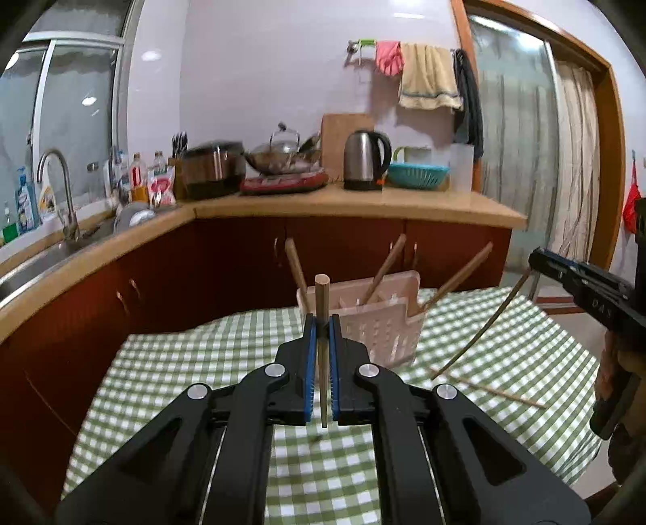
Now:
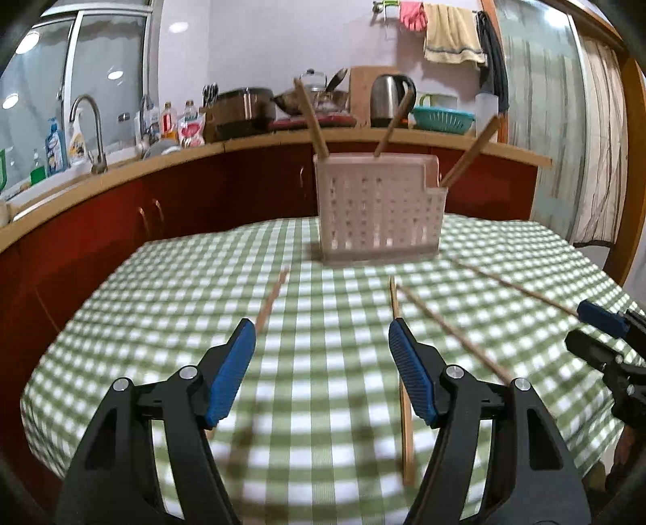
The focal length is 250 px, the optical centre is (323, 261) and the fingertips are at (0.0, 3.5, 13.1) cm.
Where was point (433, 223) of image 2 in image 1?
[411, 341]
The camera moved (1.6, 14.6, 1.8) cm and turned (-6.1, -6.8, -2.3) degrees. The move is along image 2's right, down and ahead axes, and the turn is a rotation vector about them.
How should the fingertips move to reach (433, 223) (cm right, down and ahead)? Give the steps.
In image 1: (411, 341)
Lens distortion: too large to triangulate
Depth ≈ 32.9 cm
Right of the camera ≈ 15.8 cm
Down from the camera ≈ -5.3 cm
Offset = (right, down, depth) − fingertips = (15.8, -5.3, 32.9) − (0.0, 3.5, 13.1) = (15.8, -8.8, 19.8) cm
Between the fingers? no
